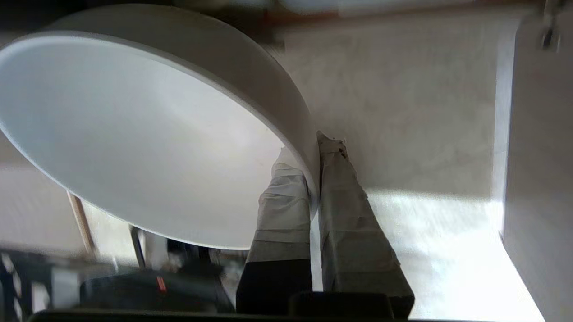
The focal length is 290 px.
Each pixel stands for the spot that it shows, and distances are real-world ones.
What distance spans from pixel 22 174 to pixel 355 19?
1081 millimetres

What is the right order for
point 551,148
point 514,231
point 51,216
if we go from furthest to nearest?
point 51,216 > point 514,231 > point 551,148

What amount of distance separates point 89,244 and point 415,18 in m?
1.295

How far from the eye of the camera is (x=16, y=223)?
0.906 metres

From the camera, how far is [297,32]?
21.51 inches

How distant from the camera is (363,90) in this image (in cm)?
63.4

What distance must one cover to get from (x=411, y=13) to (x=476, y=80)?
204 mm

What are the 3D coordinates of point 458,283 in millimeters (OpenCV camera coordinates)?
(417, 296, 695)

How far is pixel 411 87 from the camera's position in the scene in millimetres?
599

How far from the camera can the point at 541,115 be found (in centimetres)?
39.9

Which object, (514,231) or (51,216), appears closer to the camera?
(514,231)

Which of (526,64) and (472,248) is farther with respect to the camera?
(472,248)

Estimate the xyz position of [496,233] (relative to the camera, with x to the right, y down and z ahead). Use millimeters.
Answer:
(456, 159, 622)

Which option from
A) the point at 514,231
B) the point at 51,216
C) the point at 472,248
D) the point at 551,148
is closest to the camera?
the point at 551,148

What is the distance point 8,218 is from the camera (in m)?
0.888

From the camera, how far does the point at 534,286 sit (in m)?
0.450

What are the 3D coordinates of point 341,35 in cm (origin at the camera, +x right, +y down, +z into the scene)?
(10.0, -22.7, 52.7)

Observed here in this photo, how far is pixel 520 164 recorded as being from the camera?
47.5cm

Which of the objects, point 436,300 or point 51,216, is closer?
point 436,300

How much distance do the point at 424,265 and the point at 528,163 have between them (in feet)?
1.171

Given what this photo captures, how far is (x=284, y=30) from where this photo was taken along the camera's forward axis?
0.555 m

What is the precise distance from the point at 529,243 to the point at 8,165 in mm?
1313

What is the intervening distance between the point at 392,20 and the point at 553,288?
1.504 feet
